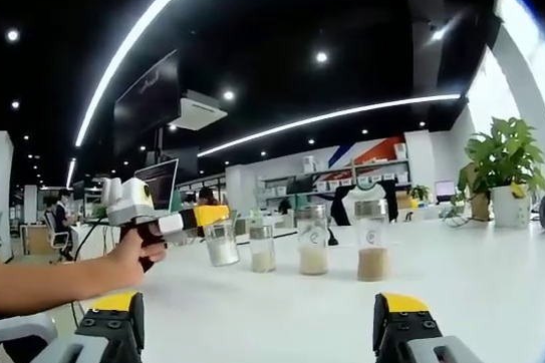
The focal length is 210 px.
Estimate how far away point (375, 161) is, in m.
4.362
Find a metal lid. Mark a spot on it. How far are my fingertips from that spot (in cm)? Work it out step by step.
Where the fingertips would meet: pixel (277, 288), depth ≈ 12.8 cm
Metal lid: pixel (311, 212), depth ≈ 34.7 cm
Ahead = object depth - fingertip depth = 34.7 - 12.8 = 21.9 cm
Right of the fingertips ≈ 7.6 cm
Down from the fingertips ≈ -3.8 cm
Distance = √(ahead² + right² + down²) = √(21.9² + 7.6² + (-3.8)²) = 23.5 cm
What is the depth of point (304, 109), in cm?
404.9
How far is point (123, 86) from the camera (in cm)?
251.7
